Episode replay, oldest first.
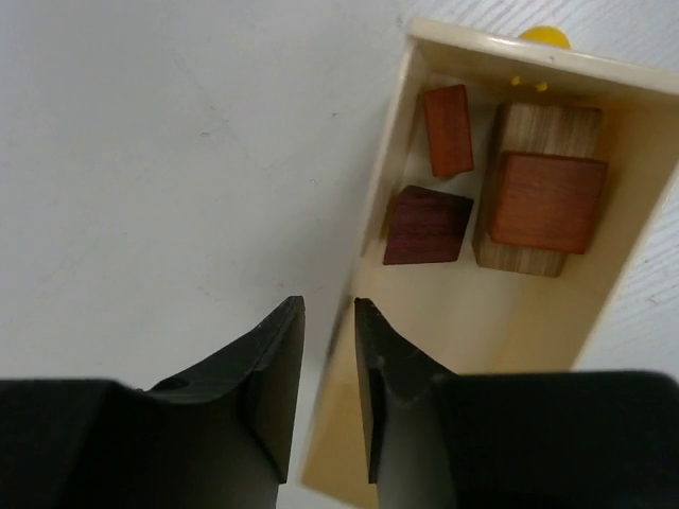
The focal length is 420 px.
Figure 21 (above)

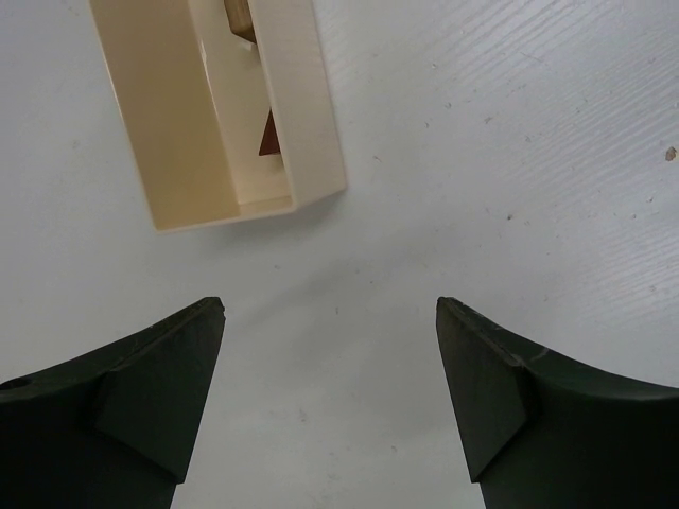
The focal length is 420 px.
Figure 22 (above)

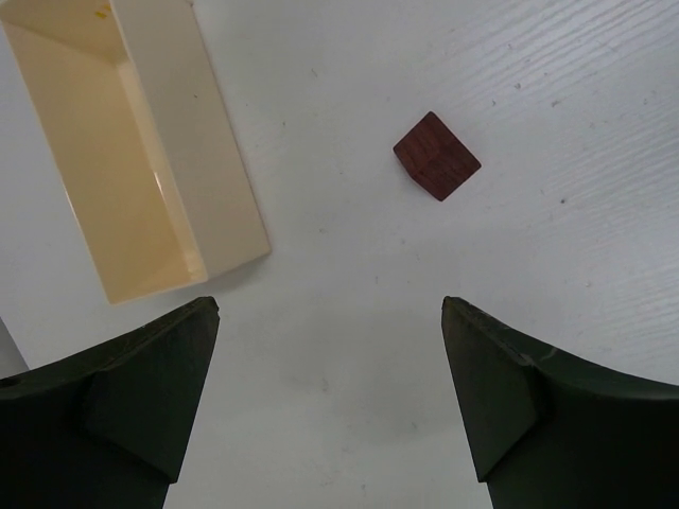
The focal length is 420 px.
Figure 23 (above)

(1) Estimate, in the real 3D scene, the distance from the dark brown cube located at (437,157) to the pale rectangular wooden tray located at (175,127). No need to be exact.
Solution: 13cm
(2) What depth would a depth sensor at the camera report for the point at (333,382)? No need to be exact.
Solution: 28cm
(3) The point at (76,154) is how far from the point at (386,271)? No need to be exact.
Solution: 19cm
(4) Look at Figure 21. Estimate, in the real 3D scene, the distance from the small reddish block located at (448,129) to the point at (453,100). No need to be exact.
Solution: 1cm
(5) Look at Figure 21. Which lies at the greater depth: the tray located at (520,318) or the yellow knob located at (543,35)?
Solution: the tray
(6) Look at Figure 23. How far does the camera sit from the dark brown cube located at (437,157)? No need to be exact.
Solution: 21cm
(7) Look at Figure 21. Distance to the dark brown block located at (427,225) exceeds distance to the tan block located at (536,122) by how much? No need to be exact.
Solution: 3cm
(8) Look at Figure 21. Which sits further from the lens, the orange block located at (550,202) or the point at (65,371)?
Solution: the point at (65,371)
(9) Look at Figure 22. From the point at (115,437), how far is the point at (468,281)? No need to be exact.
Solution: 18cm
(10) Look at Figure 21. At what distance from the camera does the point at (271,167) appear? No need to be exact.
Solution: 20cm
